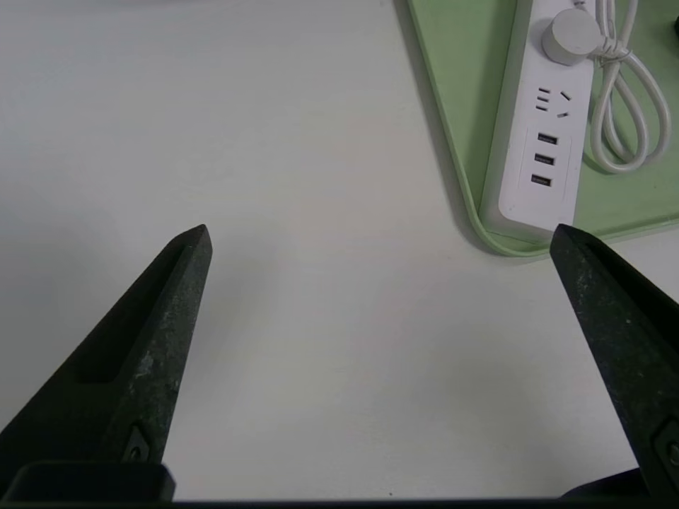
- Find the real distance, not the image one, between the point at <32, 325> and the point at <580, 288>. Report lengths in mm. Return JSON.
- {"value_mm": 288}
- Find the real distance, not the image one, between the point at <385, 466> and the point at <257, 244>. Report lengths in mm. Return JSON.
- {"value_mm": 154}
- Find the real distance, not the image one, between the point at <381, 427> and the point at <353, 134>. Report lengths in mm. Return JSON.
- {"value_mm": 188}
- Please report the distance between the lens and the point at <32, 325>. Report lengths in mm. Return JSON.
- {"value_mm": 267}
- Could you estimate how far the point at <71, 33> is from the camera? Report lengths in mm. Return JSON.
- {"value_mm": 301}
